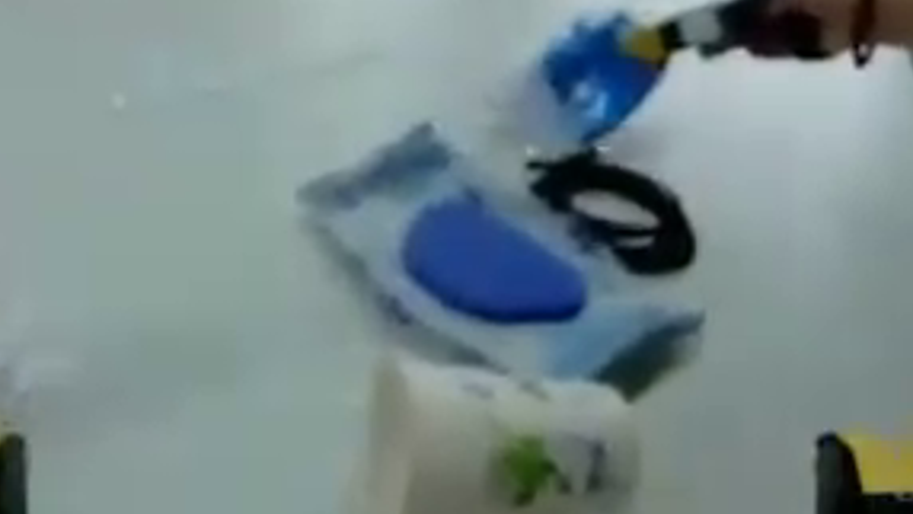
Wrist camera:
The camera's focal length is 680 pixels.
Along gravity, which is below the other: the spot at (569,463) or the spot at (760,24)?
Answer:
The spot at (569,463).
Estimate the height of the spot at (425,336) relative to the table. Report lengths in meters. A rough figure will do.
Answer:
0.00 m.
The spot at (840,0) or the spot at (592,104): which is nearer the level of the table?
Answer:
The spot at (592,104).
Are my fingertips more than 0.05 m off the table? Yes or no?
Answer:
Yes.
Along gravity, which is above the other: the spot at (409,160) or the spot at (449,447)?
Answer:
The spot at (449,447).
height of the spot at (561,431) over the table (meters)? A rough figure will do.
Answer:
0.05 m.
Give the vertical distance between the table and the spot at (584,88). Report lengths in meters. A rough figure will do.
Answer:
0.04 m.
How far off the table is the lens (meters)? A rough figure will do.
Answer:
0.22 m.
